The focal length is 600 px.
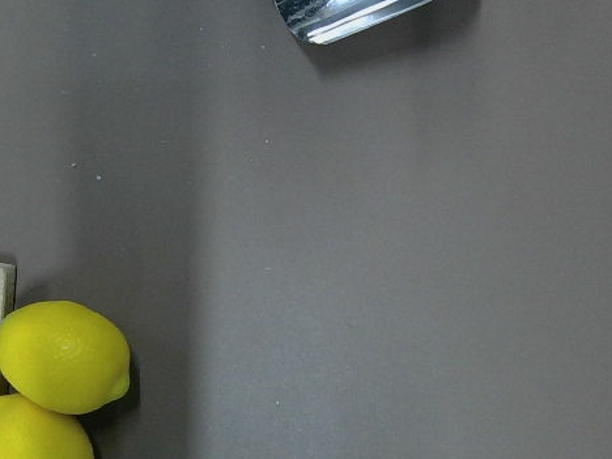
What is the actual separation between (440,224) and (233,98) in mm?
164

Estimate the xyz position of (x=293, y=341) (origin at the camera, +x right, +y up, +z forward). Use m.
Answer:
(-0.009, -0.078, 0.420)

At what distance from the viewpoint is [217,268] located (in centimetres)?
41.6

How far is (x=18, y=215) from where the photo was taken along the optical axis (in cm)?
41.5

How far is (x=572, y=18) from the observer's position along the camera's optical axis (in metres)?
0.403

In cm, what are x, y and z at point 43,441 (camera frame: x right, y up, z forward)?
(-16.3, -13.2, 37.2)

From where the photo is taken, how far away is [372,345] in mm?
420

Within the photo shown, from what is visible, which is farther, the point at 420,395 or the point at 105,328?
the point at 420,395

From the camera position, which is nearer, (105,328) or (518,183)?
(105,328)

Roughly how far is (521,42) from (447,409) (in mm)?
254

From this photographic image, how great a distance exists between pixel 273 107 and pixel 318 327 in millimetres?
154

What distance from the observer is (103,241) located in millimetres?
415

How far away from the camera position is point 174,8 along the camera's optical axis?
0.403 metres

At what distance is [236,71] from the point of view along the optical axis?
1.332 ft

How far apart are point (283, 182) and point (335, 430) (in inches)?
6.96

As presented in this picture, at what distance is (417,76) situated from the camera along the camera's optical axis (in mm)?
406

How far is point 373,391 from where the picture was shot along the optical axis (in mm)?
423

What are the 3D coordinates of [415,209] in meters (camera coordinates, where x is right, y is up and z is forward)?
(0.074, 0.013, 0.413)

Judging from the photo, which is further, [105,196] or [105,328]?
[105,196]

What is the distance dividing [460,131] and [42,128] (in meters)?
0.285

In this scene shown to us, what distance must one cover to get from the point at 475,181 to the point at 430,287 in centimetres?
7.8
